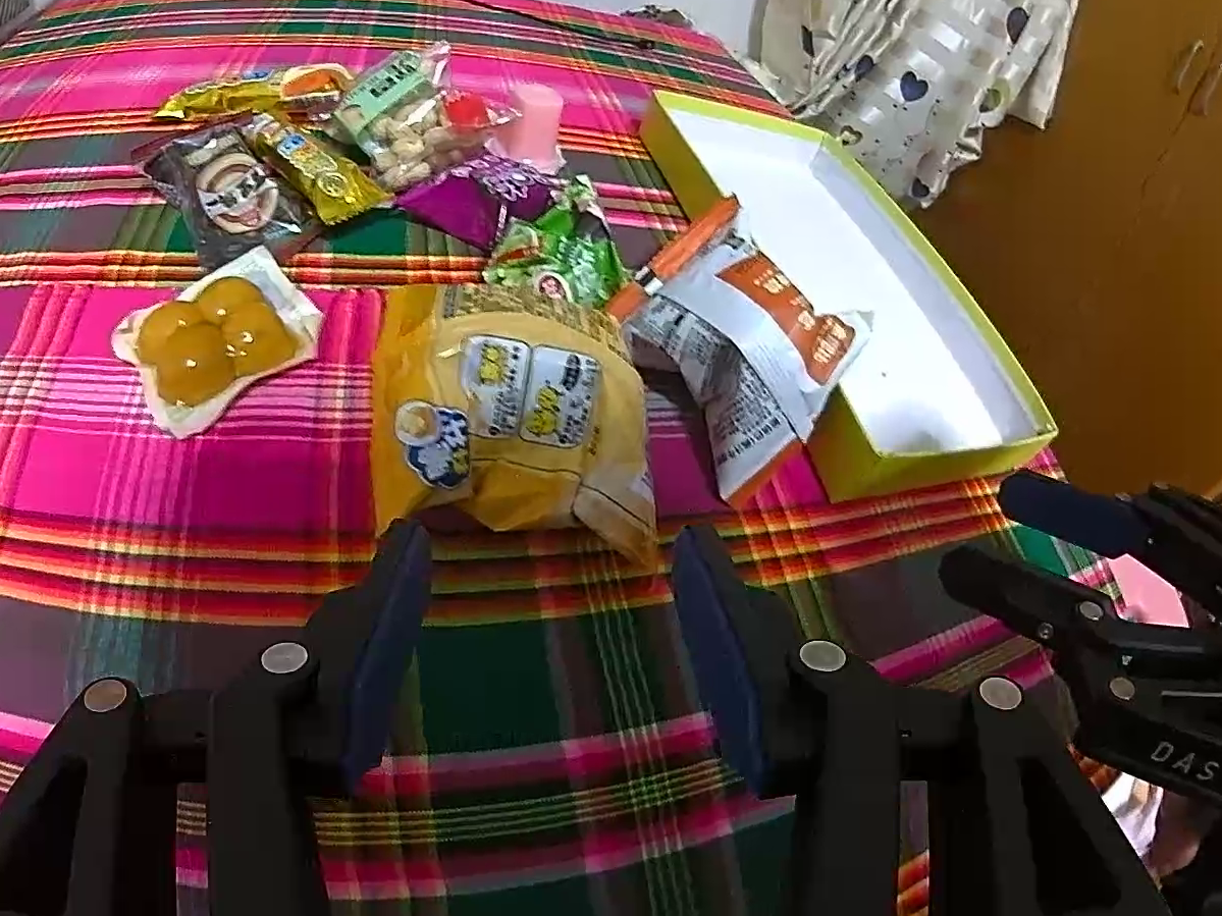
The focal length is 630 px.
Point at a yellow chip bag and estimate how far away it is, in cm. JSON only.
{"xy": [508, 398], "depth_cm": 17.1}
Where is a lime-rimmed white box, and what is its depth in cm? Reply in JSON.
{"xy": [933, 403], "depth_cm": 27.8}
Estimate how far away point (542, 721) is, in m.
0.153
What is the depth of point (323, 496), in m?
0.182
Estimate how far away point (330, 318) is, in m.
0.229
